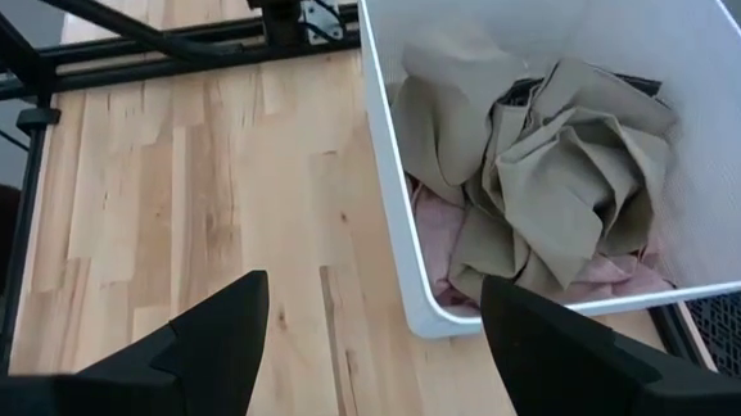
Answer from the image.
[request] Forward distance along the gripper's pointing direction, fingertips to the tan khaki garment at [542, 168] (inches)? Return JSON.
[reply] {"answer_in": 9.5}
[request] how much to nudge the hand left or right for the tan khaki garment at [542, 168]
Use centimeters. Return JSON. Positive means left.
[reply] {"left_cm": -15.9}
